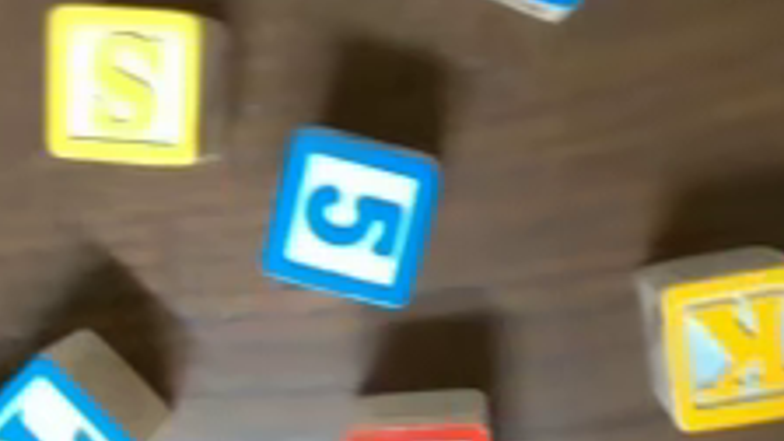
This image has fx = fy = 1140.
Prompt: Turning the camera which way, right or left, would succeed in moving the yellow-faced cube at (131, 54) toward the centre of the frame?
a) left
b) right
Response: a)

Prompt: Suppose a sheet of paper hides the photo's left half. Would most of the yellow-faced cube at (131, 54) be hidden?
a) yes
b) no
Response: a)

